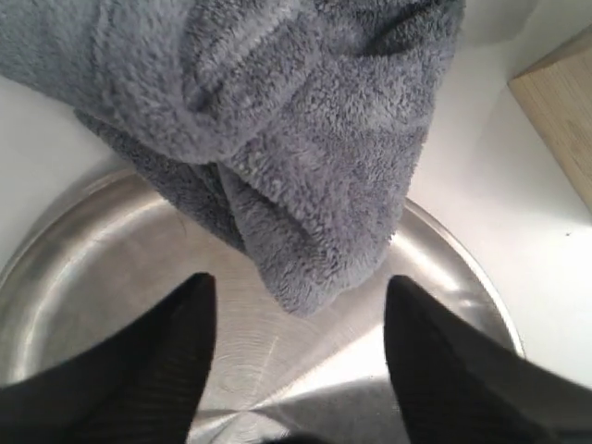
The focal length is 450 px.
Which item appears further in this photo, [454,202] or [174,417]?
[454,202]

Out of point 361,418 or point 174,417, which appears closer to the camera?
point 174,417

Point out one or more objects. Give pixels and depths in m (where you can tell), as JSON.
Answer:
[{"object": "towel", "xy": [277, 138]}, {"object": "plate", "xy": [83, 267], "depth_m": 0.219}]

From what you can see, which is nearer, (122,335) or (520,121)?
(122,335)

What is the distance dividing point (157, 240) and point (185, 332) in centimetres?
13.0

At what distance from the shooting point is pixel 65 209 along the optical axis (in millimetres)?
213

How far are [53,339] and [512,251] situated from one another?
223mm

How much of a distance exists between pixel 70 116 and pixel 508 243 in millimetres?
212

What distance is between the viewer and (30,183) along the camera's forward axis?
22.1 cm

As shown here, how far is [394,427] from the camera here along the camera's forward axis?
0.221 metres

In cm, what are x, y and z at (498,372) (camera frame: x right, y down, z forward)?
(3.2, 2.6, 7.2)

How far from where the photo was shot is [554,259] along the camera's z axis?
212 millimetres

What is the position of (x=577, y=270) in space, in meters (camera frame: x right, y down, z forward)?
(0.130, 0.031, 0.212)

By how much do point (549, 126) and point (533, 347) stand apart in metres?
0.103

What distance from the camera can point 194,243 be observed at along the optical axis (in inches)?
8.43

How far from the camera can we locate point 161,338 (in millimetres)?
82

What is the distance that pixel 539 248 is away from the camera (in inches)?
8.32

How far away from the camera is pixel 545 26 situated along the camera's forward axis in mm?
200
